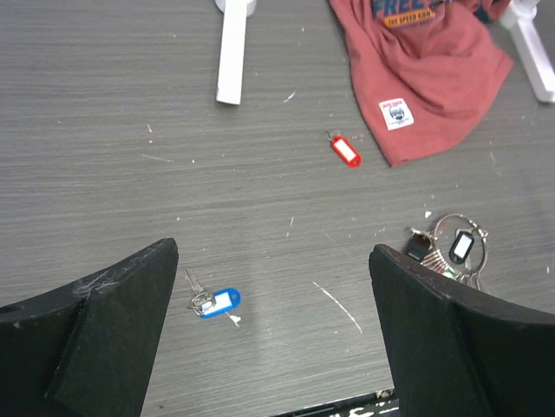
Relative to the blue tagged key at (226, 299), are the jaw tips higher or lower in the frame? Higher.
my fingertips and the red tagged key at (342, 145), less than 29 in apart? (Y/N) Y.
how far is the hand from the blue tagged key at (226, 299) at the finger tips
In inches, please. Roughly 9.2 in.
